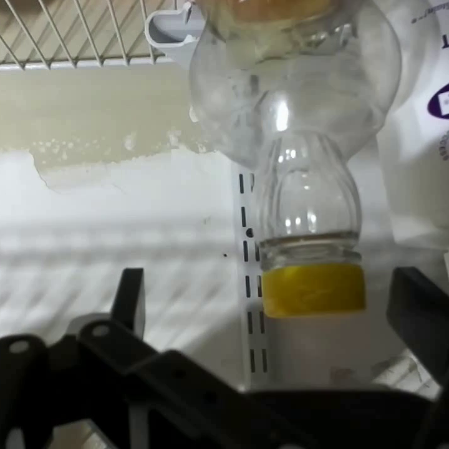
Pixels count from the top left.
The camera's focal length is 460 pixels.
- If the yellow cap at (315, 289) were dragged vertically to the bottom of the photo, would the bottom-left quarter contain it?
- No.
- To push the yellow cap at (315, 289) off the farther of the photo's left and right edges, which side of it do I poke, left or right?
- Right.
